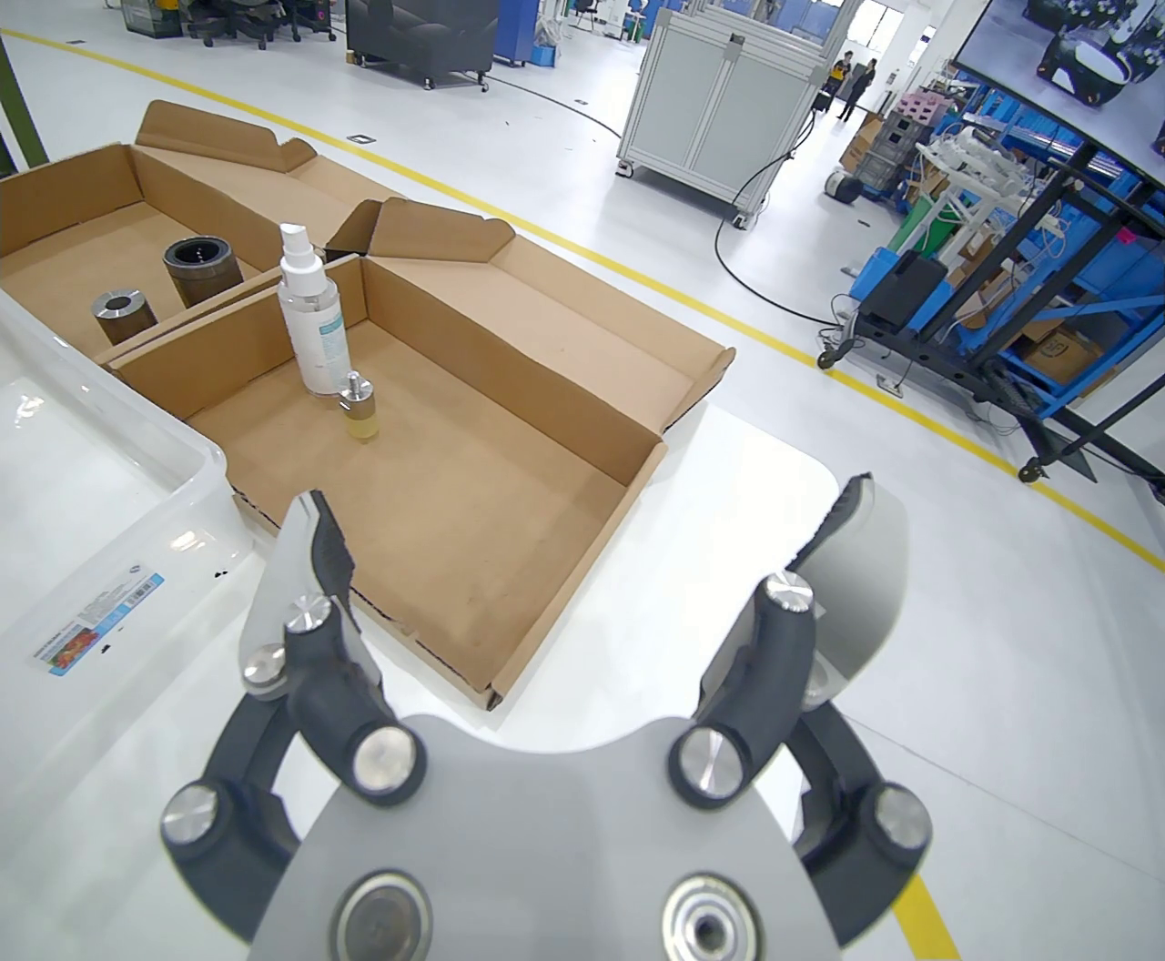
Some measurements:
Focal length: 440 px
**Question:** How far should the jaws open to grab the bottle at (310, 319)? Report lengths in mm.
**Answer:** 41 mm

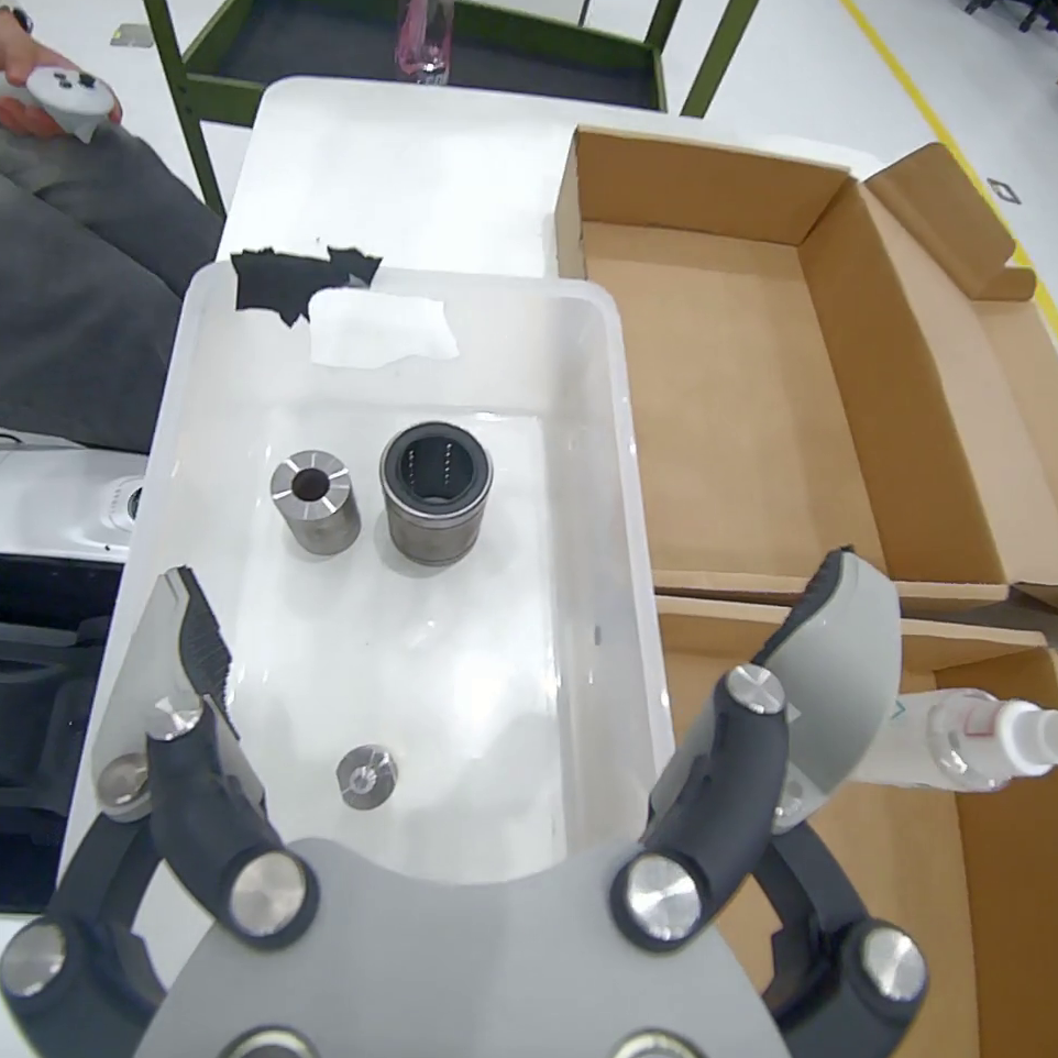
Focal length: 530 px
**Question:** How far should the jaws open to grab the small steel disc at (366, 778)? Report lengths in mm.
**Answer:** 23 mm

